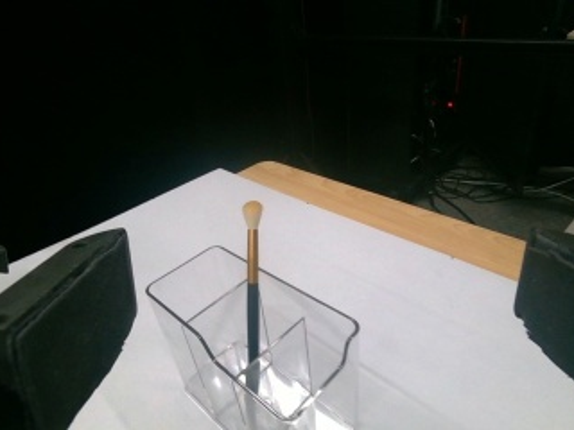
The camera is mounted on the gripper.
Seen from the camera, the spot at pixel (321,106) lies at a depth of 1.55 m.
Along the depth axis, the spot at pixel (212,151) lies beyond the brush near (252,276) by 1.16 m.
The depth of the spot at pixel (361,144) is 1.69 m.
